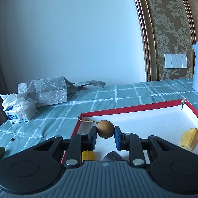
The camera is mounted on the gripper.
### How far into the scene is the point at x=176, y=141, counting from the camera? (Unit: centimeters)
19.5 cm.

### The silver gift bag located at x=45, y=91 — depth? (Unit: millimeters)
503 mm.

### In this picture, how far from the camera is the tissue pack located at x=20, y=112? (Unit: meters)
0.388 m.

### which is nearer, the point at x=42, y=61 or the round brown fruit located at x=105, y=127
The round brown fruit located at x=105, y=127.

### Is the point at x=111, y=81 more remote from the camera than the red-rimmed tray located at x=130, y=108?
Yes.

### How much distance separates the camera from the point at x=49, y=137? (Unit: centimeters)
30.2 cm.

